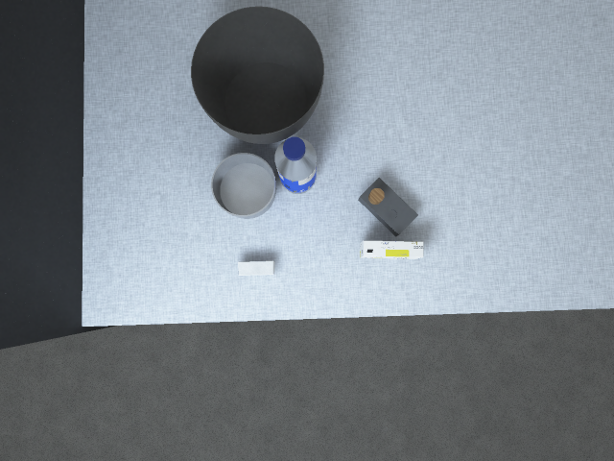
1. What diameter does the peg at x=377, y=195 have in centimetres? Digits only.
2.3
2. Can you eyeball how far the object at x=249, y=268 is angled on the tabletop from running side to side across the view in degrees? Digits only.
2
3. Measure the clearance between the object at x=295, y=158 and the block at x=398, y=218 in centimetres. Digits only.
7.8
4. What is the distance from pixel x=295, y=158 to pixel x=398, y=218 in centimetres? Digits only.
23.2
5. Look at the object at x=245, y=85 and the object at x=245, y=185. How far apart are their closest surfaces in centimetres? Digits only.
1.6
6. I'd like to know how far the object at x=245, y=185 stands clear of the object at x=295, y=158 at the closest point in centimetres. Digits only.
0.7
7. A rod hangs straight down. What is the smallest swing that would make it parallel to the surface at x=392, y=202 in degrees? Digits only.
90
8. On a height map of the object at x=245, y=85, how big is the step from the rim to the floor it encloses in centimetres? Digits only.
13.5
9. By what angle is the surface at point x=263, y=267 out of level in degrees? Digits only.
0
